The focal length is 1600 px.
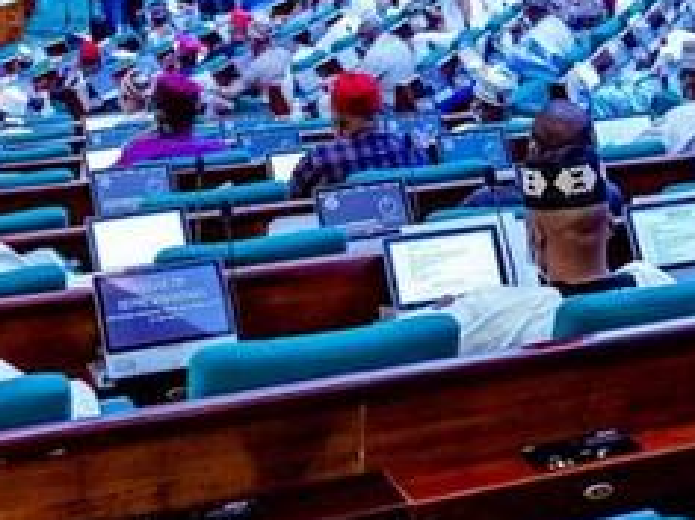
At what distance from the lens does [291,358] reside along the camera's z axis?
2912mm

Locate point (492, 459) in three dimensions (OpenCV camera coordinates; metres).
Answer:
(0.27, 0.37, 3.01)

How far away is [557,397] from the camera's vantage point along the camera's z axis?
10.0ft

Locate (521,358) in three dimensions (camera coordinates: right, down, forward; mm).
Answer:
(324, 181, 2981)

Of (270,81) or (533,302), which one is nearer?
(533,302)

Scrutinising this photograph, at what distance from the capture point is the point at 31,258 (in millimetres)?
4172

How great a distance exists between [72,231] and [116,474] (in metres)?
1.94

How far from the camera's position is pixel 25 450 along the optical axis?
269 cm

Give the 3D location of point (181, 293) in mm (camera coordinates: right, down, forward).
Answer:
(-363, 73, 3550)

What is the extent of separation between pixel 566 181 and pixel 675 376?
53 cm

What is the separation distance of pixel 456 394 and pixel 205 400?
46 cm

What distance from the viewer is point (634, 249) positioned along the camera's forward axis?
4.02 m

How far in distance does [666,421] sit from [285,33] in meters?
7.95

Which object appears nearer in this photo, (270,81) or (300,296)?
(300,296)

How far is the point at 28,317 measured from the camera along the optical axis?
3.62 m

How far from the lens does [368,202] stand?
4516 mm

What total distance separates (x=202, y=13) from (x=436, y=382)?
1035 centimetres

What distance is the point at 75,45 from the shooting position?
13.2 meters

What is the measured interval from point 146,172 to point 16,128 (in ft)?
12.3

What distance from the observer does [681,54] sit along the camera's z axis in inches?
251
